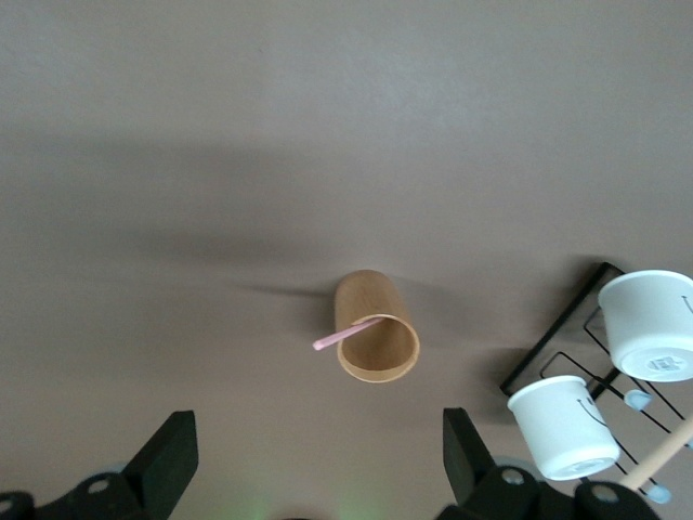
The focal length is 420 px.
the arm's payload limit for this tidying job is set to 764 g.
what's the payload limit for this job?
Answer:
764 g
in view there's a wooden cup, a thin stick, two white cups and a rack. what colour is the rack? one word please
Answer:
black
Please report the distance between the lens and the round wooden holder at (375, 341). No need to be exact.
Answer:
49 centimetres
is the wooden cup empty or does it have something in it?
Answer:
has a stick in it
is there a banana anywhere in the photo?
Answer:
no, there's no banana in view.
